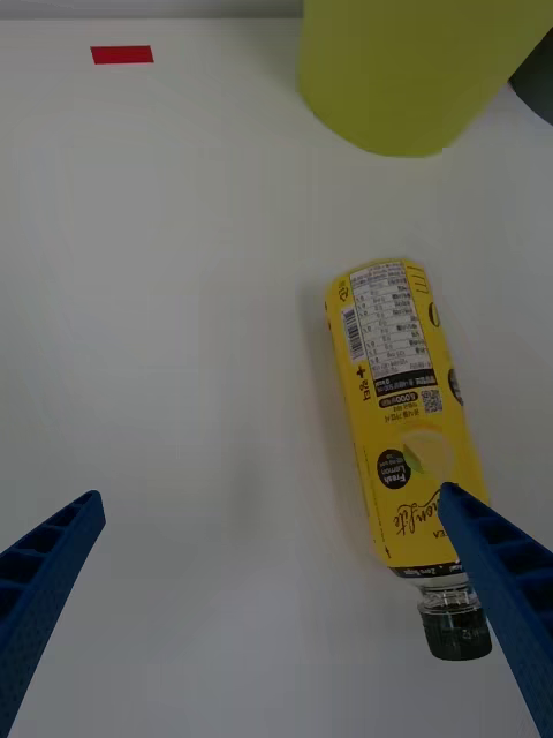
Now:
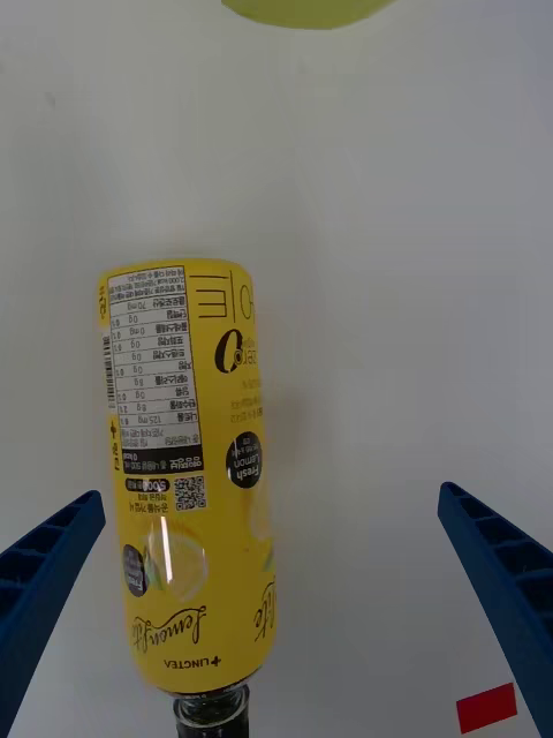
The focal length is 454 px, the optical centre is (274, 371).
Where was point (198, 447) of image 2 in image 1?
[431, 370]
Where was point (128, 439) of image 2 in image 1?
[380, 371]
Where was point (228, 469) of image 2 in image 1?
[450, 388]
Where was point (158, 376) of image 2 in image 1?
[398, 325]
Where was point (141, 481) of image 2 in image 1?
[394, 397]
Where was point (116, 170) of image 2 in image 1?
[306, 235]
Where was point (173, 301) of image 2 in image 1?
[400, 280]
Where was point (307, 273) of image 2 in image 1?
[440, 294]
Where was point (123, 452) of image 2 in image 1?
[375, 382]
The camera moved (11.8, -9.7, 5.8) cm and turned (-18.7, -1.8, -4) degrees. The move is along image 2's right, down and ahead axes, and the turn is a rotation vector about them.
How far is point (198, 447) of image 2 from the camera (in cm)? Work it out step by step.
Same point in image 1: (431, 370)
Lens distortion: small
Corrected for the turn = (431, 370) rotated by (18.7, 1.8, 4) degrees = (461, 228)
Disparity in x = 461 - 198 = 263 px
Pixels from centre = 461 - 274 = 187 px
Depth = (focal length × move right - pixels from centre × move ahead) / disparity = (454 × 11.8 - 187 × 5.8) / 263 = (5357.2 - 1084.6) / 263 = 4272.6 / 263 = 16.2 cm
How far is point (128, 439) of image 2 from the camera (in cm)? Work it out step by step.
Same point in image 1: (380, 371)
Lens distortion: small
Corrected for the turn = (380, 371) rotated by (18.7, 1.8, 4) degrees = (406, 225)
Disparity in x = 406 - 128 = 278 px
Pixels from centre = 406 - 274 = 132 px
Depth = (focal length × move right - pixels from centre × move ahead) / disparity = (454 × 11.8 - 132 × 5.8) / 278 = (5357.2 - 765.6) / 278 = 4591.6 / 278 = 16.5 cm
